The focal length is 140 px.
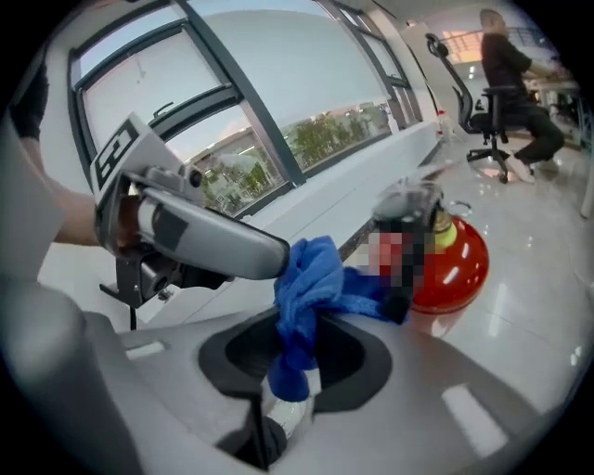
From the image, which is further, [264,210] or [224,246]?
[264,210]

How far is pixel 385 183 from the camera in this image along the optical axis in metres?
0.732

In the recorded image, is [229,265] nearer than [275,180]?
Yes

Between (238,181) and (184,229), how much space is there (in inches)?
29.82

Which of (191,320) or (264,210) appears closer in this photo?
(191,320)

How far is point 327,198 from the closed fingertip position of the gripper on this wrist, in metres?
0.521

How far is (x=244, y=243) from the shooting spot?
0.076 metres

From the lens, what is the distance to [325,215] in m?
0.578

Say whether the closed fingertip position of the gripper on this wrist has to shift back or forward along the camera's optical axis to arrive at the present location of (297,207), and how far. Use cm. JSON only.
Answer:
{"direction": "forward", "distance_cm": 40.5}

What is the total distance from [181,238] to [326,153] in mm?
1061

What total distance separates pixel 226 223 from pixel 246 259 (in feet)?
0.077

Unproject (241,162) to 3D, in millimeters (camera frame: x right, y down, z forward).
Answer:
(-310, -414, 687)

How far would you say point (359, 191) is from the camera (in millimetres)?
641

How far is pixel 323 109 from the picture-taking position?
802 millimetres

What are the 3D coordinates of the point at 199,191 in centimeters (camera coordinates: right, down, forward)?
(-10.6, -5.0, 12.8)

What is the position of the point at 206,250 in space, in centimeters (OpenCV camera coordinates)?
(-5.0, 0.7, 6.8)

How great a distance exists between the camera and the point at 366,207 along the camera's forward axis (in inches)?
27.05

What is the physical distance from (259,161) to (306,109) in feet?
1.717

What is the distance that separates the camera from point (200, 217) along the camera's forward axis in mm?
67

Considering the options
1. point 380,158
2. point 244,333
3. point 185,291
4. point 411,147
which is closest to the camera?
point 244,333

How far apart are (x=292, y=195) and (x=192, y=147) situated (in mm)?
599

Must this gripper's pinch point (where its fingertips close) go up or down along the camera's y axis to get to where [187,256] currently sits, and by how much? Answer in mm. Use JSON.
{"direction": "up", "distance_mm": 43}

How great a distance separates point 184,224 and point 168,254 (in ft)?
0.070

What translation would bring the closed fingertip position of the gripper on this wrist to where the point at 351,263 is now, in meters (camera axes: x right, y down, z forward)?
(0.272, 0.072, 0.559)

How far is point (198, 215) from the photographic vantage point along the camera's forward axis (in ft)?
0.218

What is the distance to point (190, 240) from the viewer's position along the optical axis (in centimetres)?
6.5

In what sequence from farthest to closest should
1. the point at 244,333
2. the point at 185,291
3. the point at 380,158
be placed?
the point at 380,158
the point at 185,291
the point at 244,333
